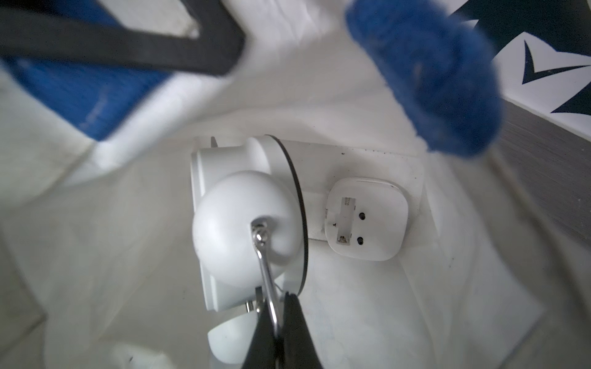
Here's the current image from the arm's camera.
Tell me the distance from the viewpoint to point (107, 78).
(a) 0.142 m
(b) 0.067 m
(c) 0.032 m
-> b
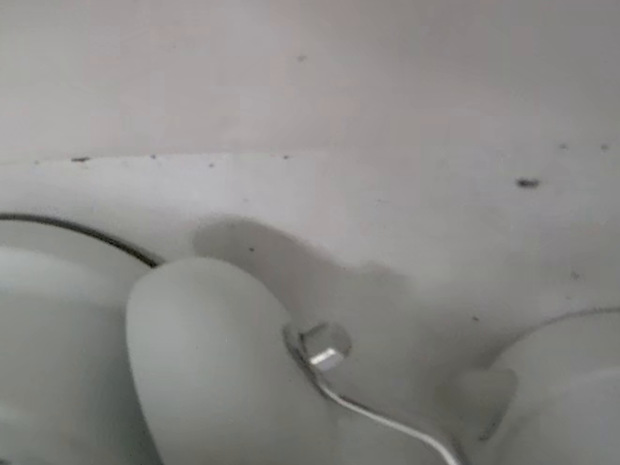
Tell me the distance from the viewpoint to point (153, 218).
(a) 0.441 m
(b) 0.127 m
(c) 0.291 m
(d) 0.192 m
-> b
